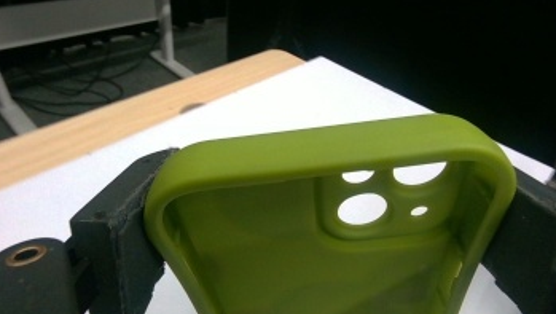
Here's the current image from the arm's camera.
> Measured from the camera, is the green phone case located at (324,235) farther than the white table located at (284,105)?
no
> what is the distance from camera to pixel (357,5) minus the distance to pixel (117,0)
Roughly -0.37 m.
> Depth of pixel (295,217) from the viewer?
Its depth is about 0.08 m.
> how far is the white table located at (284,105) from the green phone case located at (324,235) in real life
Around 0.39 m.
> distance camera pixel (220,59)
Looks like 2.05 m.
